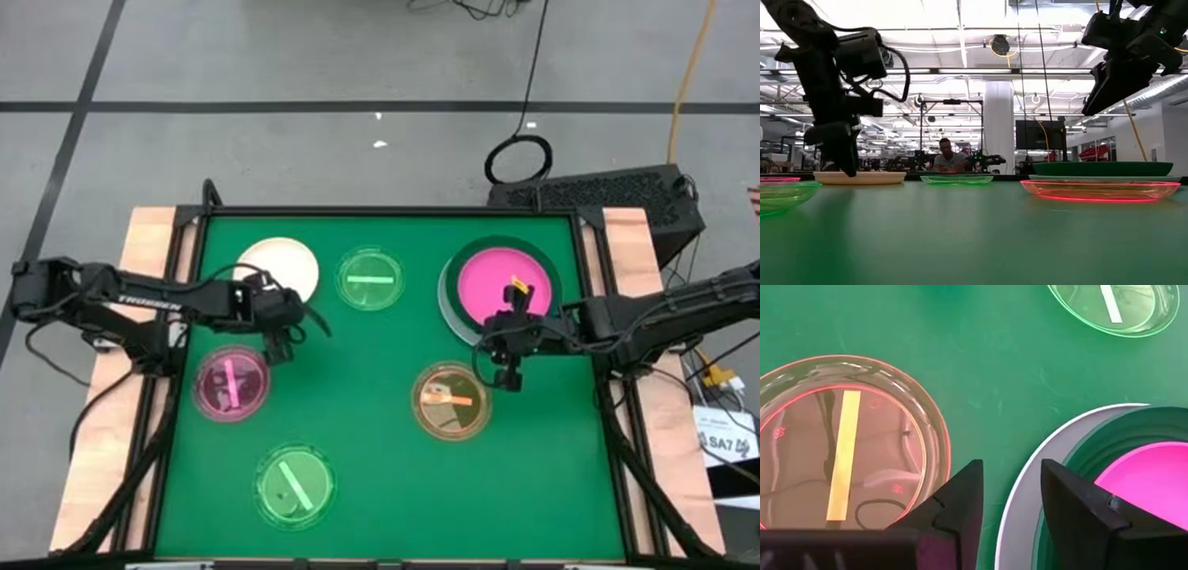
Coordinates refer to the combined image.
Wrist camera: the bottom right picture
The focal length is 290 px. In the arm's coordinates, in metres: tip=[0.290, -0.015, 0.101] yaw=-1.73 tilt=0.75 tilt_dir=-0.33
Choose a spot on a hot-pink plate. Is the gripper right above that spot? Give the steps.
Hot-pink plate: at (1179, 480)
Going straight down, the gripper lands at: (975, 500)
Error right in the image ≈ 0.152 m
Error up in the image ≈ 0.015 m
Image right, in the arm's axes = (cos(yaw), sin(yaw)) = (cos(-1.73), sin(-1.73)) = (-0.159, -0.987)
Image up, in the arm's axes = (-sin(yaw), cos(yaw)) = (0.987, -0.159)
Move = error right · image right + error up · image up = 0.152 · (-0.159, -0.987) + 0.015 · (0.987, -0.159) = (-0.009, -0.152) m
New position = tip + move = (0.290, -0.015) + (-0.009, -0.152) = (0.281, -0.167) m
Distance to move = √((-0.009)² + (-0.152)²) = 0.152 m
Lined up (within 0.02 m)? 0.152 ≥ 0.02, so no
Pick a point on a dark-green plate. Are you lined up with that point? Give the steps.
Dark-green plate: at (1160, 428)
Going straight down, the gripper lands at: (975, 500)
Error right in the image ≈ 0.137 m
Error up in the image ≈ 0.052 m
Image right, in the arm's axes = (cos(yaw), sin(yaw)) = (cos(-1.73), sin(-1.73)) = (-0.159, -0.987)
Image up, in the arm's axes = (-sin(yaw), cos(yaw)) = (0.987, -0.159)
Move = error right · image right + error up · image up = 0.137 · (-0.159, -0.987) + 0.052 · (0.987, -0.159) = (0.030, -0.143) m
New position = tip + move = (0.290, -0.015) + (0.030, -0.143) = (0.320, -0.158) m
Distance to move = √(0.030² + (-0.143)²) = 0.146 m
Lined up (within 0.02 m)? 0.146 ≥ 0.02, so no
